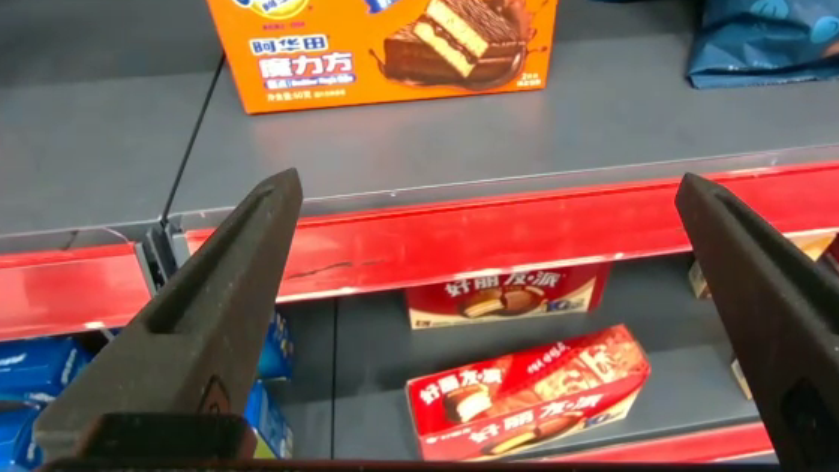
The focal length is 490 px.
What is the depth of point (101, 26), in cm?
36.9
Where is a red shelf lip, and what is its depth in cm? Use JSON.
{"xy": [56, 292], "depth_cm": 22.0}
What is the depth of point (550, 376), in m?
0.495
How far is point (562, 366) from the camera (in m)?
0.503
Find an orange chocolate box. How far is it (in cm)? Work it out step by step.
Location: (514, 402)
Endpoints: (417, 429), (649, 368)
Apparent size = √((649 − 417)² + (429 − 368)²) = 240 px
True size ≈ 24.3 cm
Depth = focal length × true size ÷ apparent size = 490 × 24.3 ÷ 240 = 49.6 cm
